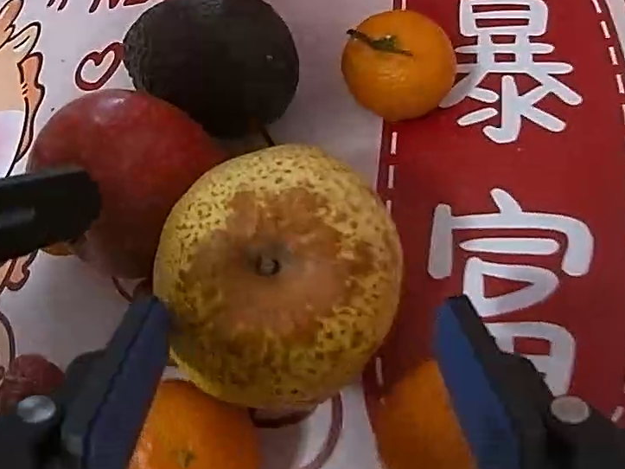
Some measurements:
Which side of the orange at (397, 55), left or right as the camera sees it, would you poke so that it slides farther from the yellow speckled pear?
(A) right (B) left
B
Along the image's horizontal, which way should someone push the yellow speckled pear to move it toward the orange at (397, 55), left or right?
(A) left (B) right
B
